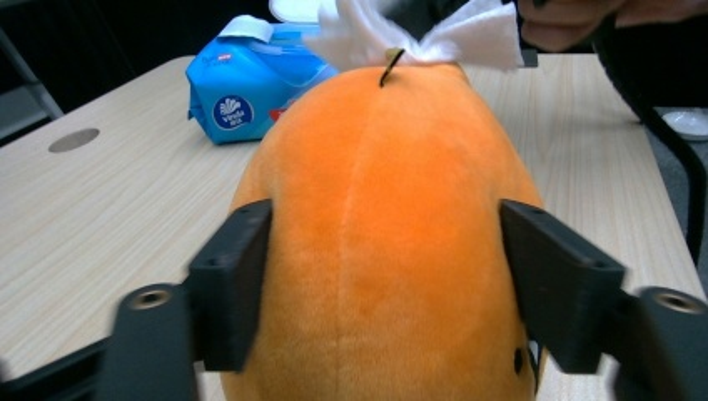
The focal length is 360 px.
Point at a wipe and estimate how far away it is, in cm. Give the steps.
Pixel: (473, 37)
Edges: (316, 35), (516, 35)
Apparent size = 516 - 316 = 200 px
Actual size ~ 7.9 cm
Depth = focal length * actual size / apparent size = 360 * 7.9 / 200 = 14.2 cm
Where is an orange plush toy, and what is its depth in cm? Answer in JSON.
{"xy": [386, 167], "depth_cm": 8.1}
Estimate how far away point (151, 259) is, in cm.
22.7
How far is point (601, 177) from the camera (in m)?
0.228
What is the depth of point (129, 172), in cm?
31.4
